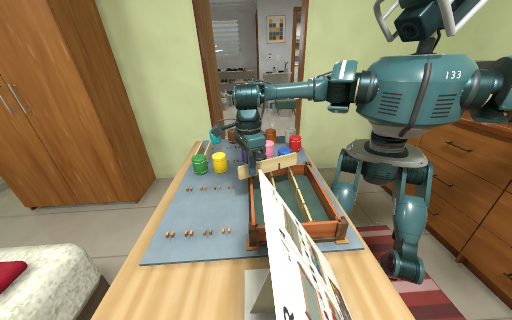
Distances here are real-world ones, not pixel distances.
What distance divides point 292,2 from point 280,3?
0.26 metres

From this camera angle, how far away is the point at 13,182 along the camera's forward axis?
1672 mm

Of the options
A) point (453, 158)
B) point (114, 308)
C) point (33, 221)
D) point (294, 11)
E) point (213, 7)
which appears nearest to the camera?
point (114, 308)

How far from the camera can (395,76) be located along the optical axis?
1.848ft

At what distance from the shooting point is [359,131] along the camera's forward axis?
2.12 m

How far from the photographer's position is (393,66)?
57.5 cm

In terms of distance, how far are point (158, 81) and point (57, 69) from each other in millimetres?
666

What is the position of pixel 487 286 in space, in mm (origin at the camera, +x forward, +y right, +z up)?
(1098, 1335, -730)

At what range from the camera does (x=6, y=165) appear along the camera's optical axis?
5.228ft

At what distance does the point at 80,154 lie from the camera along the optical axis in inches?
62.25

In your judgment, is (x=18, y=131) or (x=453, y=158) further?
(x=18, y=131)

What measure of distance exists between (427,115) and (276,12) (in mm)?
4809

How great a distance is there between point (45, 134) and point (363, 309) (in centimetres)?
221.8

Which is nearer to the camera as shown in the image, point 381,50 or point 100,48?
point 100,48

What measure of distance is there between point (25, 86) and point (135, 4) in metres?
0.99

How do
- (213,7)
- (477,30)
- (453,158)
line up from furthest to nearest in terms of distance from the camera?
(213,7)
(477,30)
(453,158)

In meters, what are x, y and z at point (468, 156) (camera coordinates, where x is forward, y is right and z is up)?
(1.111, 1.240, 0.020)

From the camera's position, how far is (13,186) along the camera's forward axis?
169.1 centimetres

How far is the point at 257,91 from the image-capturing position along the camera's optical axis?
44.3cm

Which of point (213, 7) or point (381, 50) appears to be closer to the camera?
point (381, 50)

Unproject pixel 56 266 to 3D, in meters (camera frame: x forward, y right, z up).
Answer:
(0.735, -0.771, -0.411)

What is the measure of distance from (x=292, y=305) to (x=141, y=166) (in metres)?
2.20

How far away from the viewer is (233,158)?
0.90m
